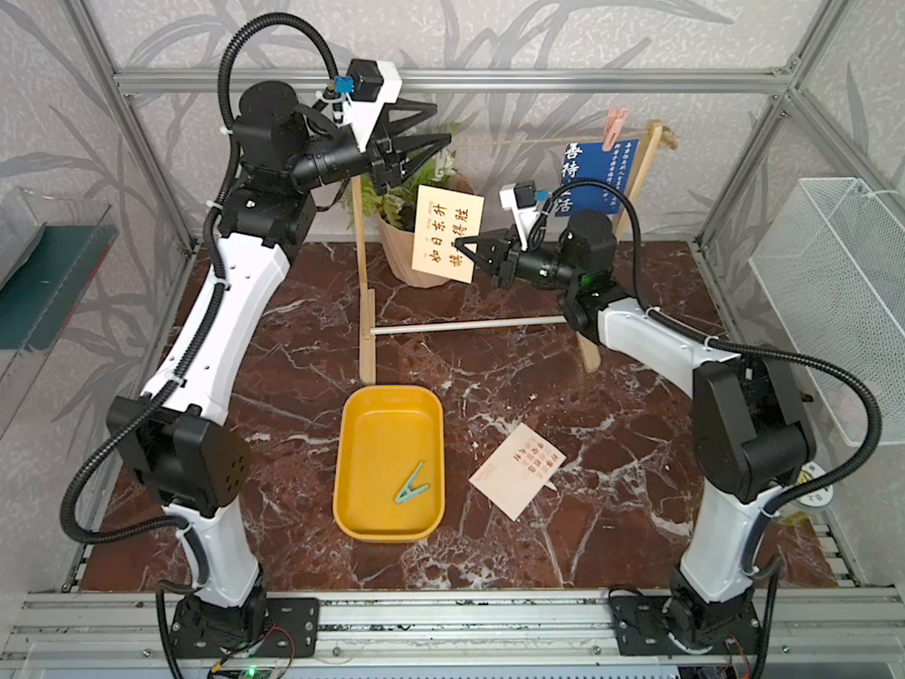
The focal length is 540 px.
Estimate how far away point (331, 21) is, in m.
0.90
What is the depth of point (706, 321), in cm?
108.4
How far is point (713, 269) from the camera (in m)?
1.23
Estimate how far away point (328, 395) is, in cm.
98.5
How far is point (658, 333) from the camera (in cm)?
61.2
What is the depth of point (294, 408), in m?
0.97
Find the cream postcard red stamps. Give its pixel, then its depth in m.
(524, 463), 0.898 m
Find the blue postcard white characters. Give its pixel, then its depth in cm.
(611, 159), 77.6 cm
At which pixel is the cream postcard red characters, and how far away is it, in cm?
(444, 217), 81.6 cm
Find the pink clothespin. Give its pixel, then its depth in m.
(616, 124), 0.710 m
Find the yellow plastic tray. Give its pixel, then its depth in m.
(383, 435), 0.921 m
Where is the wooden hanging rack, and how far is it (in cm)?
(658, 137), 73.4 cm
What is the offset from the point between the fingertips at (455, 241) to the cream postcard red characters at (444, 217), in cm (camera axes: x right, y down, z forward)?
-1.7, -3.6, -0.9
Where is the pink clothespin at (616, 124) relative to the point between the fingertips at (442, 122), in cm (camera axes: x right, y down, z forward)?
22.8, -2.1, 7.7
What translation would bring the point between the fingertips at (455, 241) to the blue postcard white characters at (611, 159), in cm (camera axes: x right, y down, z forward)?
21.9, -11.3, -4.9
